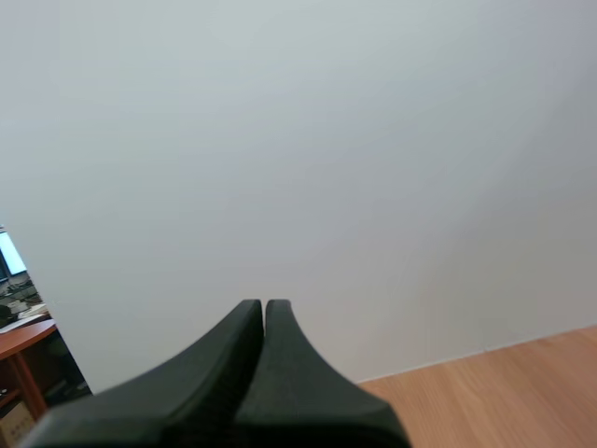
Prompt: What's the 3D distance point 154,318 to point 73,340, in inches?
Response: 5.6 inches

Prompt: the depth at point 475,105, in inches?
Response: 17.4 inches from the camera.

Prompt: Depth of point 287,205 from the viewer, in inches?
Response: About 19.0 inches.

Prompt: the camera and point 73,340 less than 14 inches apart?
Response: no

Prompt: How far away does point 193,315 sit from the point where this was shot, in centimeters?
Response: 53.3 centimeters.

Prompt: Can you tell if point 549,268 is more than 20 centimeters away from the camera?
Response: yes

